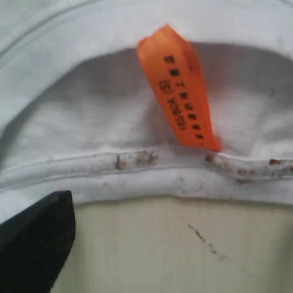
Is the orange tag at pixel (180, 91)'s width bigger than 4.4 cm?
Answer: no
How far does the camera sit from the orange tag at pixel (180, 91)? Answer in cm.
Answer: The depth is 10.1 cm.
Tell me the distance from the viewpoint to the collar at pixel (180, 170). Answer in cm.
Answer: The collar at pixel (180, 170) sits about 12.7 cm away.
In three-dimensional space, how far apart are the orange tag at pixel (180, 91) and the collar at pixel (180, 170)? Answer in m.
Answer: Somewhere around 0.040 m.
